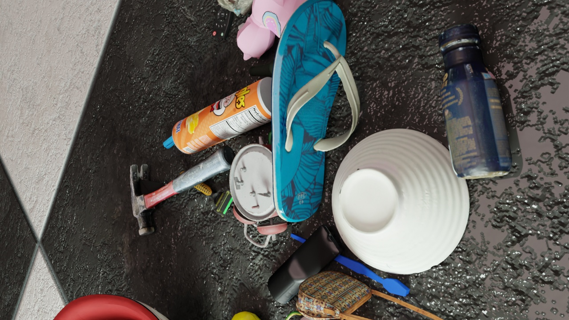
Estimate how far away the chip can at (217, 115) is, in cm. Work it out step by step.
Edges: (164, 147), (271, 93)
Real span across the view ≈ 19.3 cm
Apparent span = √((271 - 164)² + (147 - 93)²) = 120 px
Focal length ≈ 410 px
Distance from the camera = focal length · real span / apparent span = 410 · 19.3 / 120 = 65.9 cm
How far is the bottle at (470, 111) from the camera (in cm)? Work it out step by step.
Edges: (458, 24), (485, 177)
Real span across the view ≈ 16.2 cm
Apparent span = √((485 - 458)² + (177 - 24)²) = 155 px
Distance from the camera = focal length · real span / apparent span = 410 · 16.2 / 155 = 42.9 cm
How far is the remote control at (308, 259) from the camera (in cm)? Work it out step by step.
Edges: (332, 235), (272, 296)
Real span across the view ≈ 11.9 cm
Apparent span = √((332 - 272)² + (296 - 235)²) = 86 px
Distance from the camera = focal length · real span / apparent span = 410 · 11.9 / 86 = 56.7 cm
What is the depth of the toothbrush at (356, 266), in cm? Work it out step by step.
Edges: (290, 237), (409, 291)
Real span across the view ≈ 17.2 cm
Apparent span = √((409 - 290)² + (291 - 237)²) = 131 px
Distance from the camera = focal length · real span / apparent span = 410 · 17.2 / 131 = 53.8 cm
